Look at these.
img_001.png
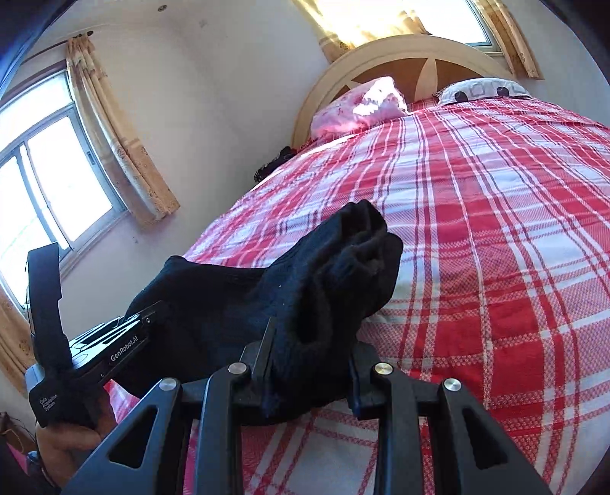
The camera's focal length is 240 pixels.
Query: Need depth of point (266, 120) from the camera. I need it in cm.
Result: 169.6
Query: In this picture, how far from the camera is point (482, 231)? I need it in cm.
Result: 18.2
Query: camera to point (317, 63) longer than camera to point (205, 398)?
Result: Yes.
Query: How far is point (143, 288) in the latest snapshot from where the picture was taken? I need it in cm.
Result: 118.5
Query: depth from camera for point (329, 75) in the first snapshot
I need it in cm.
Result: 127.9
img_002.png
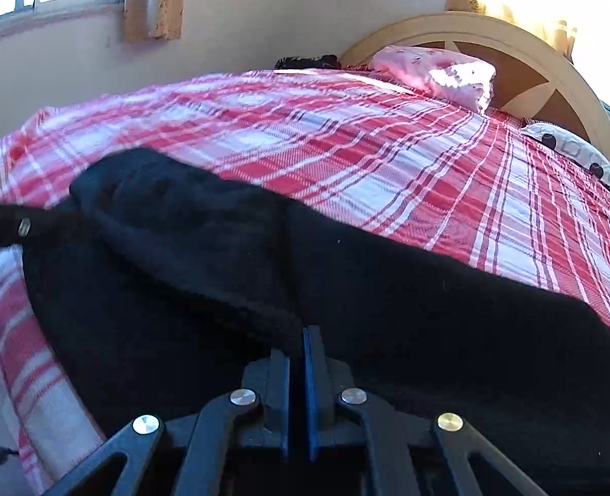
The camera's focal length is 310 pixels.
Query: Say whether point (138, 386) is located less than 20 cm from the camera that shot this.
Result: Yes.
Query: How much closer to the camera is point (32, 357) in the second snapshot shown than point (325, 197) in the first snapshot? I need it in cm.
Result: 29.5
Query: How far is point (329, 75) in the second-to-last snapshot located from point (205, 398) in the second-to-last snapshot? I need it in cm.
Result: 185.4
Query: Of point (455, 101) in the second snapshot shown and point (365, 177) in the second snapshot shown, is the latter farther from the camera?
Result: No.
